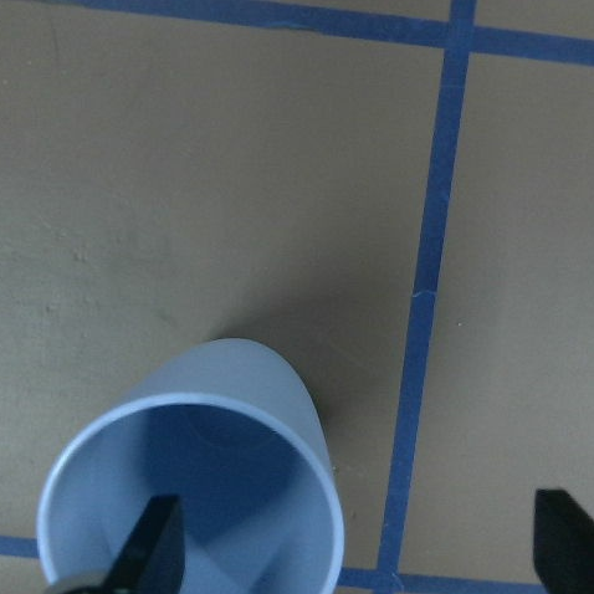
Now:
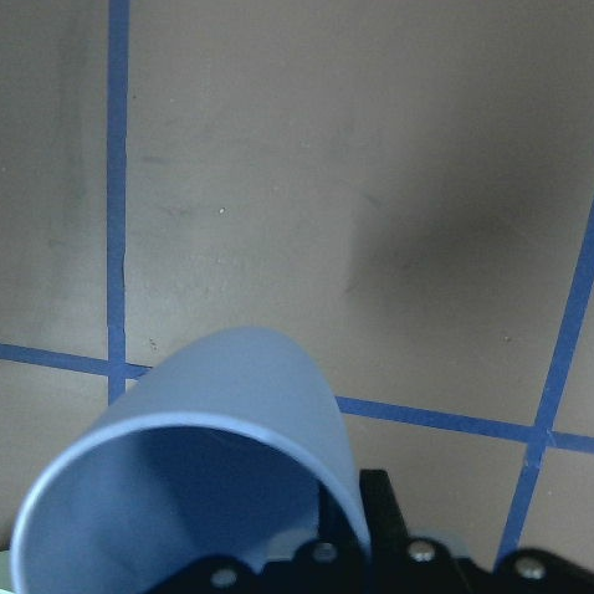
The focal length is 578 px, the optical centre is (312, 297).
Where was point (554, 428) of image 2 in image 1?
[400, 569]
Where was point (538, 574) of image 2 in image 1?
on the gripper
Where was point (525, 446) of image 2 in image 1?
[370, 592]
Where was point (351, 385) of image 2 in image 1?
hidden
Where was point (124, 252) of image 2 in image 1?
out of view
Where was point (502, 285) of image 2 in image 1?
[323, 408]
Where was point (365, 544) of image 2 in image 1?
on the gripper
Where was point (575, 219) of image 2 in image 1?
[394, 331]
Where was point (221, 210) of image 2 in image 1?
out of view
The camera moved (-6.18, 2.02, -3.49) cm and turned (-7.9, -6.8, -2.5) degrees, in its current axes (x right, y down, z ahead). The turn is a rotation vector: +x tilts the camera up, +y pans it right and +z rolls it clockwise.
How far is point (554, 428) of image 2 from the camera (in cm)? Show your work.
Same point in image 1: (400, 569)
Lens distortion: small
Without the rotation = (400, 569) rotated by (7.9, 6.8, 2.5) degrees = (455, 487)
Parallax in x = 455 - 554 = -99 px
Pixels from centre = 455 - 312 = 143 px
Depth = (focal length · move right - pixels from centre · move ahead) / parallax = (578 · (-6.18) - 143 · (-3.49)) / (-99) = (-3572.04 - (-499.07)) / (-99) = -3072.97 / (-99) = 31.0 cm
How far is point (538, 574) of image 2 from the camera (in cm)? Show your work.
Same point in image 1: it moves with the camera, so can't triangulate
Depth by eye ≈ 10.2 cm
